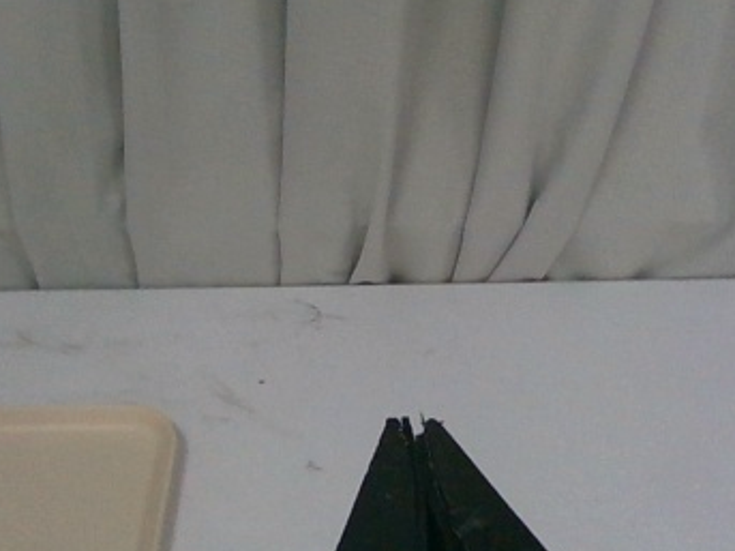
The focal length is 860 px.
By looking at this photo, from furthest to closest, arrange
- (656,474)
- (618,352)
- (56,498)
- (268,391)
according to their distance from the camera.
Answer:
(618,352), (268,391), (656,474), (56,498)

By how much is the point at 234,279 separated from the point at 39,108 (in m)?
0.19

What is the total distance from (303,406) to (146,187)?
6.92 inches

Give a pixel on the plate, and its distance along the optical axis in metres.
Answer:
(33, 513), 0.434 metres

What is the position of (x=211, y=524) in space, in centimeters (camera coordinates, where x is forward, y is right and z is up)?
(43.7, -8.1, -12.7)

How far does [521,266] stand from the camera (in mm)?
628

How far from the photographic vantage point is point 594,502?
464 millimetres

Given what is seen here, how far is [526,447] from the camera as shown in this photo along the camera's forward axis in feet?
1.63

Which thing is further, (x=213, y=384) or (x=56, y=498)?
(x=213, y=384)

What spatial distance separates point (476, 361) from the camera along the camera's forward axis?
1.843ft

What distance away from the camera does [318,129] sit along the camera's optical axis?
0.53 m

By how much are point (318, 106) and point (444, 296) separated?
182mm

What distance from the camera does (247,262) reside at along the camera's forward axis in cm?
60.7

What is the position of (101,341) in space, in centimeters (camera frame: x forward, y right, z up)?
(56.5, -17.9, -4.5)

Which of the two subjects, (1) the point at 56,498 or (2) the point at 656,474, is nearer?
(1) the point at 56,498

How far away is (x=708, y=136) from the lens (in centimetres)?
57.2

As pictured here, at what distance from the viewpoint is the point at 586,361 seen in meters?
0.57

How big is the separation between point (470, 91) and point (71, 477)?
329 mm
